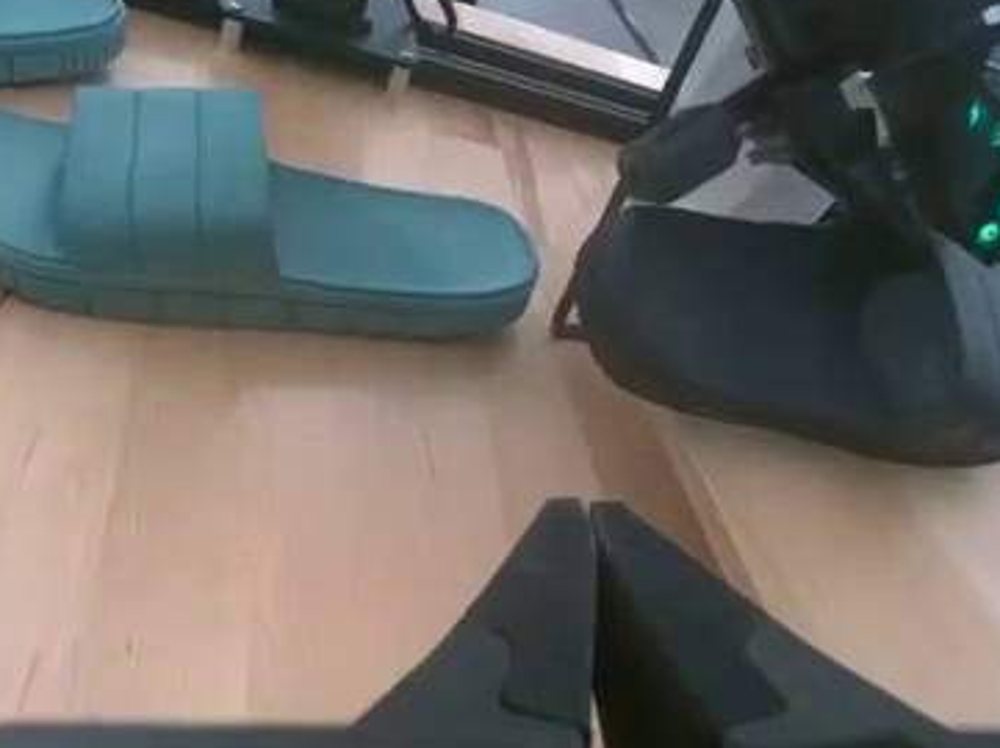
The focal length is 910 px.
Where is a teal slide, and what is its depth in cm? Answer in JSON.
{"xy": [123, 214], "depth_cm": 33.1}
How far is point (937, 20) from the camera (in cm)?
28.2
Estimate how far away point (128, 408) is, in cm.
32.2
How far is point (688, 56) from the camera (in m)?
0.384
